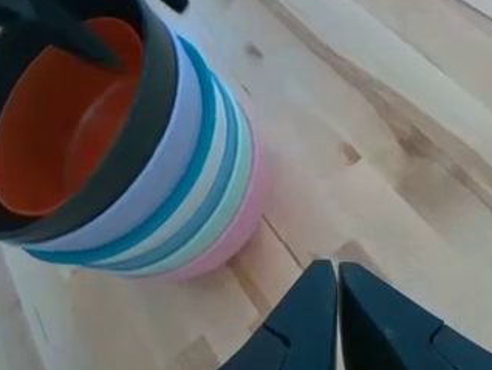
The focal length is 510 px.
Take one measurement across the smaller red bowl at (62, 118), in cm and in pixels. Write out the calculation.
Real size ≈ 12.1 cm
Opposite edges: (3, 205), (124, 22)
Size in pixels = sqrt((124 - 3)^2 + (205 - 22)^2) = 219 px
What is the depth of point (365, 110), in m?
0.390
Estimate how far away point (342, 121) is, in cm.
39.4
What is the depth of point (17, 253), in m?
0.469
